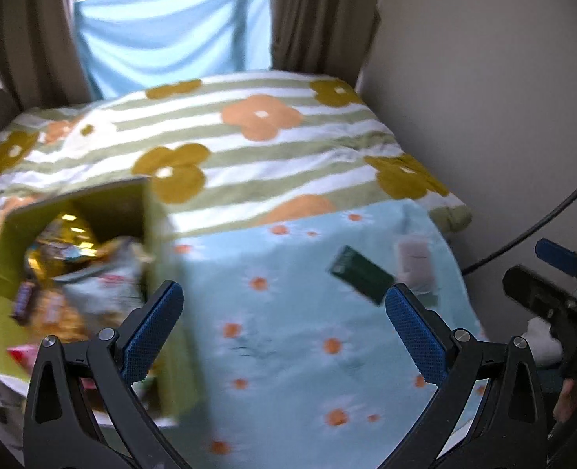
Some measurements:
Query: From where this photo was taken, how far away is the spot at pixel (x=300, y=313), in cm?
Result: The camera is 31 centimetres from the spot at pixel (x=300, y=313).
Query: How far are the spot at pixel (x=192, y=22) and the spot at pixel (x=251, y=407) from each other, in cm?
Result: Roughly 149 centimetres.
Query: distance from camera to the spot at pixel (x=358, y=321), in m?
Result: 0.31 metres or so.
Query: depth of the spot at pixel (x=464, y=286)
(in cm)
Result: The camera is 31 centimetres from the spot at pixel (x=464, y=286).
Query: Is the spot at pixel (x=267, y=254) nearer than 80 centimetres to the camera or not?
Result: Yes
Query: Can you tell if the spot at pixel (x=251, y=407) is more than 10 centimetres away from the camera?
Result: Yes
